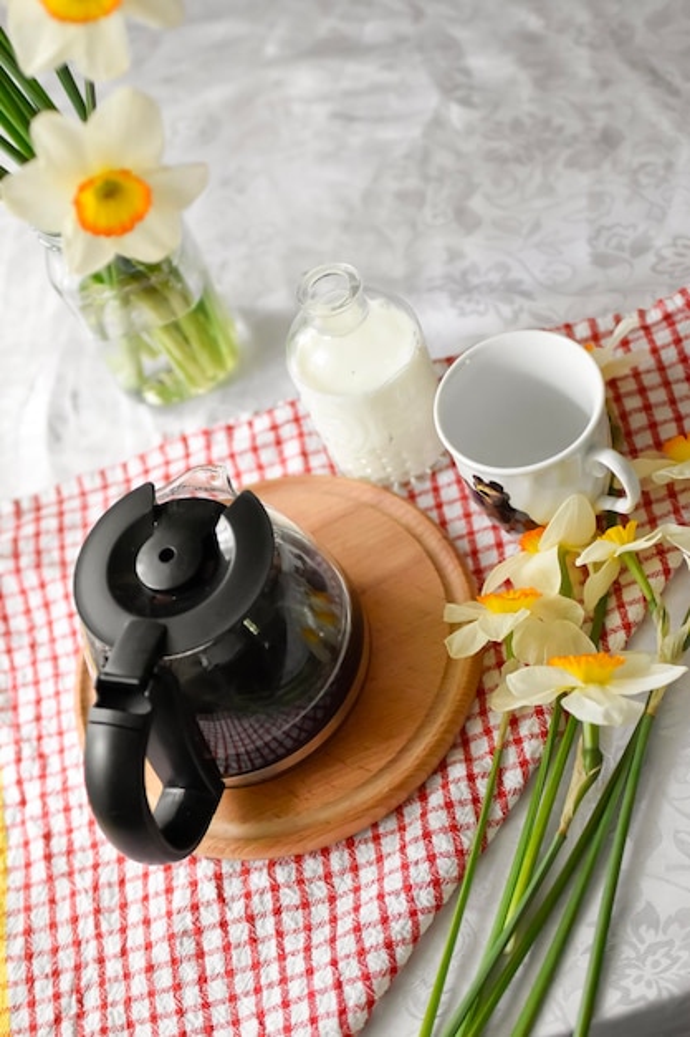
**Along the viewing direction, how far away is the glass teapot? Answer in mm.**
It's 866 mm away.

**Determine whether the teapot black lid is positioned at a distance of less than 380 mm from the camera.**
no

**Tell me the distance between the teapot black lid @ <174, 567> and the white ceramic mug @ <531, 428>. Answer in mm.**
Roughly 228 mm.

